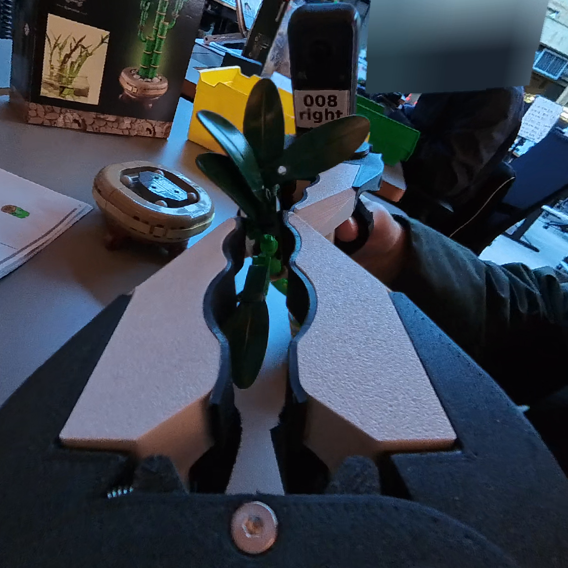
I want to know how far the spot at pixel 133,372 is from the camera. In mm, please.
It's roughly 76 mm from the lens.
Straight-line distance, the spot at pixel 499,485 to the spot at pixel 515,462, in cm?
0.5 cm or so.
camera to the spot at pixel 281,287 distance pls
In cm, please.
Depth: 19.8 cm.
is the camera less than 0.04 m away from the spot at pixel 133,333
no
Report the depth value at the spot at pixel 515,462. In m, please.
Its depth is about 0.065 m.
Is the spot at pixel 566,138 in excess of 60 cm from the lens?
yes
